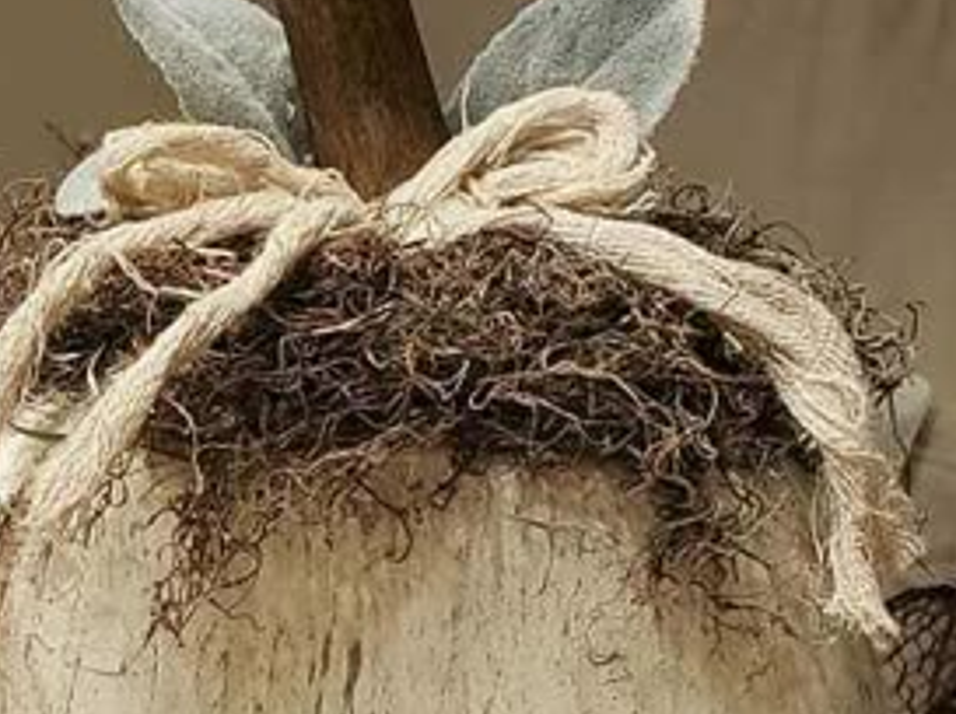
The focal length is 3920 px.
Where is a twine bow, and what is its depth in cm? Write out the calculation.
Position in the image: (435, 211)
Edges: (29, 288), (842, 330)
Apparent size = √((842 − 29)² + (330 − 288)²) = 814 px
Real size ≈ 16.1 cm
Depth = focal length × real size ÷ apparent size = 3920 × 16.1 ÷ 814 = 77.5 cm
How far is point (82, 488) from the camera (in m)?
0.759
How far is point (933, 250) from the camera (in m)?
2.521
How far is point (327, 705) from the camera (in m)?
0.772
